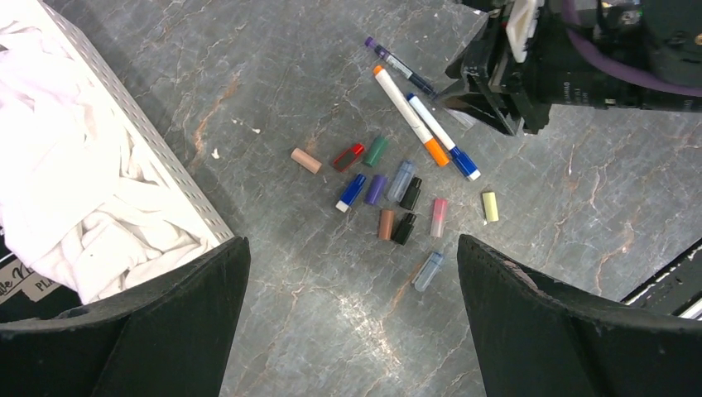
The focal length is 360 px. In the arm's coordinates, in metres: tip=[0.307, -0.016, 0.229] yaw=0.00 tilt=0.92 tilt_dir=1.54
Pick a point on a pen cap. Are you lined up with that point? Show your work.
Pen cap: at (439, 203)
Where the gripper would land if lowered straight down: (346, 225)
Offset right in the picture ≈ 0.097 m
Offset up in the picture ≈ 0.022 m
Picture right, in the arm's axes = (cos(yaw), sin(yaw)) = (cos(0.00), sin(0.00)) = (1.000, 0.000)
Picture up, in the arm's axes = (-sin(yaw), cos(yaw)) = (0.000, 1.000)
Move = offset right × picture right + offset up × picture up = 0.097 × (1.000, 0.000) + 0.022 × (0.000, 1.000) = (0.097, 0.022) m
New position = tip + move = (0.307, -0.016) + (0.097, 0.022) = (0.404, 0.006) m
Length of the move = √(0.097² + 0.022²) = 0.099 m
Lined up (within 0.02 m)? 0.099 ≥ 0.02, so no
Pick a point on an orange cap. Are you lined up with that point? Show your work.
Orange cap: at (432, 146)
Where the gripper would land if lowered straight down: (346, 225)
Offset right in the picture ≈ 0.089 m
Offset up in the picture ≈ 0.080 m
Picture right, in the arm's axes = (cos(yaw), sin(yaw)) = (cos(0.00), sin(0.00)) = (1.000, 0.000)
Picture up, in the arm's axes = (-sin(yaw), cos(yaw)) = (0.000, 1.000)
Move = offset right × picture right + offset up × picture up = 0.089 × (1.000, 0.000) + 0.080 × (0.000, 1.000) = (0.089, 0.080) m
New position = tip + move = (0.307, -0.016) + (0.089, 0.080) = (0.396, 0.064) m
Length of the move = √(0.089² + 0.080²) = 0.120 m
Lined up (within 0.02 m)? 0.120 ≥ 0.02, so no
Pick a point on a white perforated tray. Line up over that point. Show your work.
White perforated tray: at (103, 80)
Where the gripper would land if lowered straight down: (346, 225)
Offset right in the picture ≈ -0.207 m
Offset up in the picture ≈ 0.127 m
Picture right, in the arm's axes = (cos(yaw), sin(yaw)) = (cos(0.00), sin(0.00)) = (1.000, 0.000)
Picture up, in the arm's axes = (-sin(yaw), cos(yaw)) = (0.000, 1.000)
Move = offset right × picture right + offset up × picture up = -0.207 × (1.000, 0.000) + 0.127 × (0.000, 1.000) = (-0.207, 0.127) m
New position = tip + move = (0.307, -0.016) + (-0.207, 0.127) = (0.100, 0.111) m
Length of the move = √((-0.207)² + 0.127²) = 0.243 m
Lined up already (within 0.02 m)? 0.243 ≥ 0.02, so no
